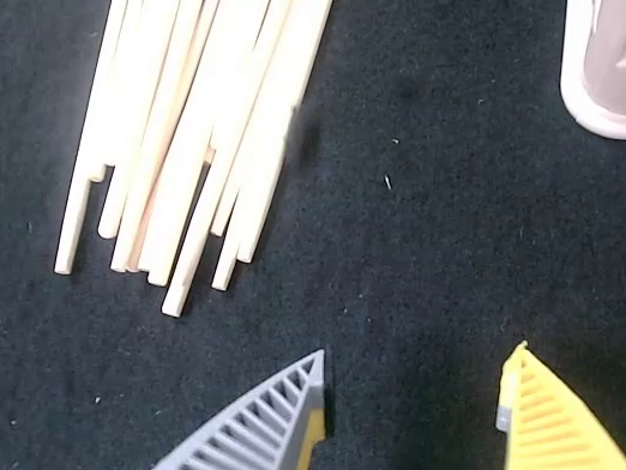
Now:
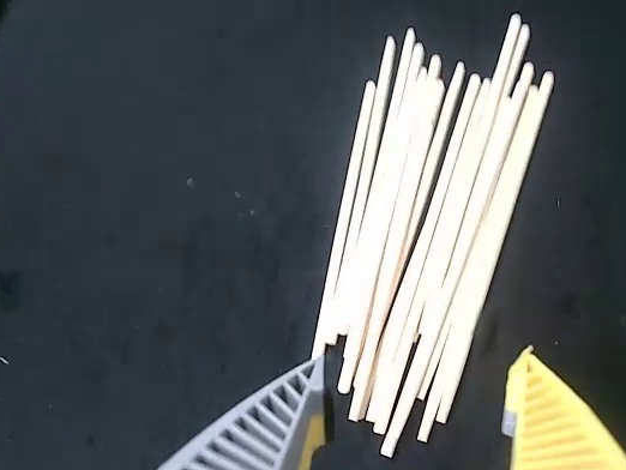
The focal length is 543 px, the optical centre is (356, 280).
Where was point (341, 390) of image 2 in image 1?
[103, 233]
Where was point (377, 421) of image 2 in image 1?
[153, 269]
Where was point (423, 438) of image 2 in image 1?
[221, 284]
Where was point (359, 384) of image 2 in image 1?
[127, 223]
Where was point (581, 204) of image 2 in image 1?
out of view
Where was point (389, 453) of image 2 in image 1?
[174, 311]
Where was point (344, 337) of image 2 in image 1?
[112, 168]
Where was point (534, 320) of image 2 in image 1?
[367, 117]
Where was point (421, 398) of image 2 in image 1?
[217, 233]
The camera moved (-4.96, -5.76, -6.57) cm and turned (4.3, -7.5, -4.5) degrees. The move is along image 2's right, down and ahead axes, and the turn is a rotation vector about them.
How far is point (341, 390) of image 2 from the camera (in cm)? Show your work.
Match in image 1: (103, 233)
Lens distortion: small
With the camera's turn undone = (103, 233) rotated by (-4.3, 7.5, 4.5) degrees = (188, 259)
Shift in x = 188 - 341 = -153 px
Pixels from centre = 188 - 356 = -168 px
Depth = (focal length × move right - pixels from centre × move ahead) / shift = (543 × (-4.96) - (-168) × (-6.57)) / (-153) = (-2693.28 - 1103.76) / (-153) = -3797.04 / (-153) = 24.8 cm
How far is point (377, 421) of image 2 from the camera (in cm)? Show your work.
Match in image 1: (153, 269)
Lens distortion: small
With the camera's turn undone = (153, 269) rotated by (-4.3, 7.5, 4.5) degrees = (230, 297)
Shift in x = 230 - 377 = -147 px
Pixels from centre = 230 - 356 = -126 px
Depth = (focal length × move right - pixels from centre × move ahead) / shift = (543 × (-4.96) - (-126) × (-6.57)) / (-147) = (-2693.28 - 827.82) / (-147) = -3521.1 / (-147) = 24.0 cm
